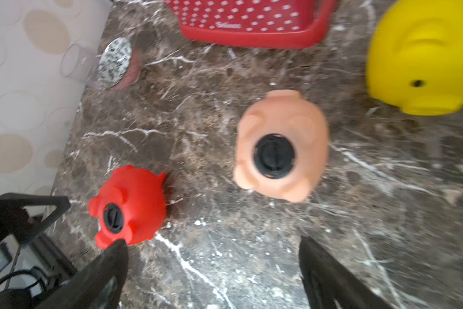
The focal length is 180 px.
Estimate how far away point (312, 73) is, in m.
0.282
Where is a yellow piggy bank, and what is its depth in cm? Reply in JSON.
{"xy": [421, 58], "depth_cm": 15.6}
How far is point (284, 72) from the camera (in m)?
0.301
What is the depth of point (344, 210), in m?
0.233
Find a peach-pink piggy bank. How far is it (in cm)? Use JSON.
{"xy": [281, 147], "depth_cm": 19.0}
